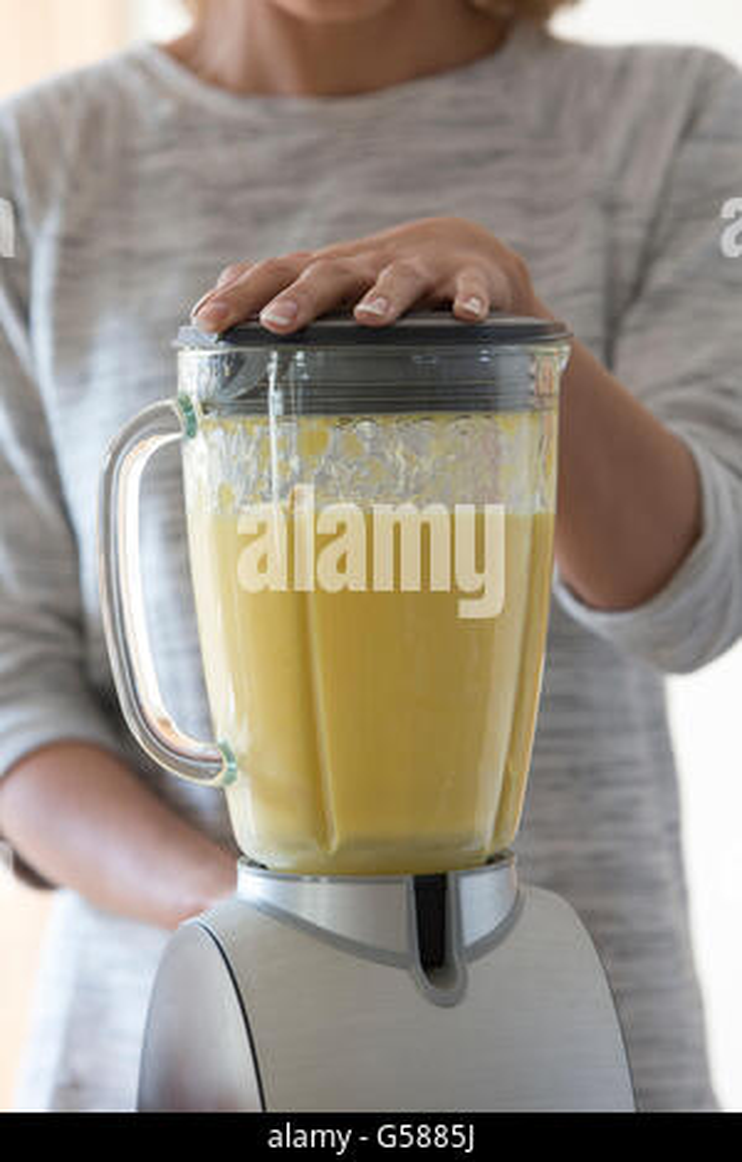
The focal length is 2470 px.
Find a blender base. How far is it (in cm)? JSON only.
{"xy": [382, 1000], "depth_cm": 98.5}
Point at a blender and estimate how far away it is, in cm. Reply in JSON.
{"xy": [362, 720], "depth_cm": 100.4}
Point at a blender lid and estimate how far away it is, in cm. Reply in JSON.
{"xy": [384, 337], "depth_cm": 96.2}
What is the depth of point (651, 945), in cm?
147.0
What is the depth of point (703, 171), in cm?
148.2
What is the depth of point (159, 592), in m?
1.46
